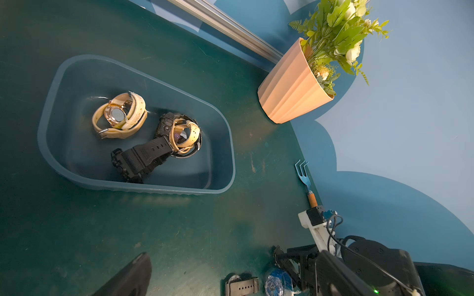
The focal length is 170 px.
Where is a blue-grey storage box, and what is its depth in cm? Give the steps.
Location: (91, 78)
Endpoints: (121, 190), (161, 81)
Apparent size = √((161 - 121)² + (190 - 81)²) = 116 px
True size ≈ 16.1 cm
Distance from the camera = focal length × true size / apparent size = 170 × 16.1 / 116 = 23.6 cm
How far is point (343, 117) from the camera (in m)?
0.612
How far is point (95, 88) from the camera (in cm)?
23.4
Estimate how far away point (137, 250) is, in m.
0.223
